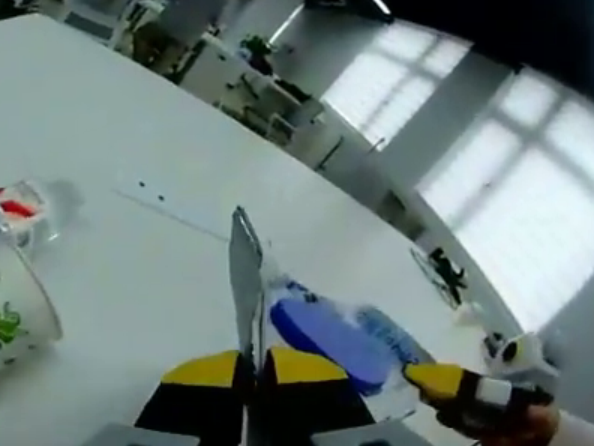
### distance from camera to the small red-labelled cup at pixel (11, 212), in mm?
162

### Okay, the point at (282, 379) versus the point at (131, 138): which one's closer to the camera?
point at (282, 379)

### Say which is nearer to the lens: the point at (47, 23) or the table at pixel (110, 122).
table at pixel (110, 122)

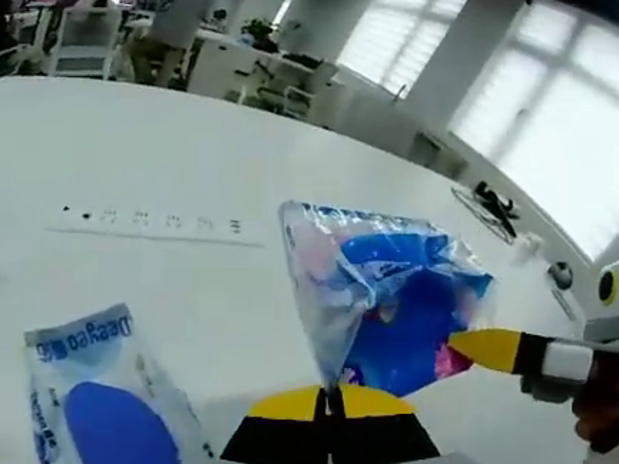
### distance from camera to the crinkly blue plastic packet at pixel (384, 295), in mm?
155

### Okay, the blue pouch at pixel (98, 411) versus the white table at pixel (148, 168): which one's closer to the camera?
blue pouch

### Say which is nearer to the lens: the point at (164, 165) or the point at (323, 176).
point at (164, 165)

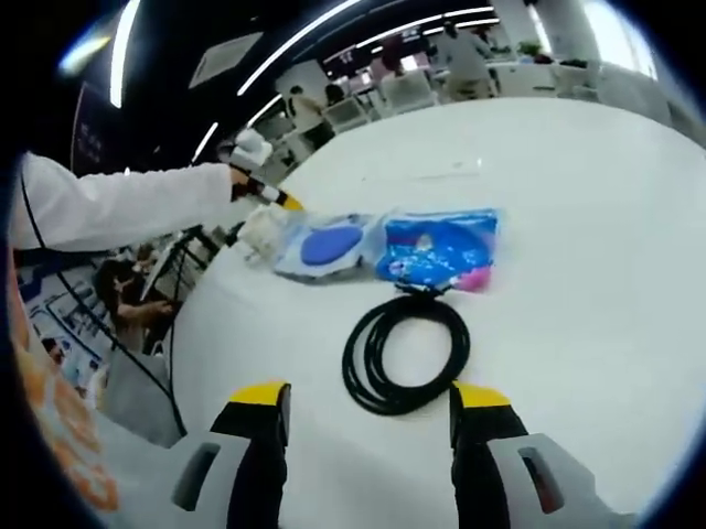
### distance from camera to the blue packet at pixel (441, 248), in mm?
238

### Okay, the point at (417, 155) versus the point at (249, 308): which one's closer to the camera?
point at (249, 308)

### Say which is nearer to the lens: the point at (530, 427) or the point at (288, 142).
point at (530, 427)

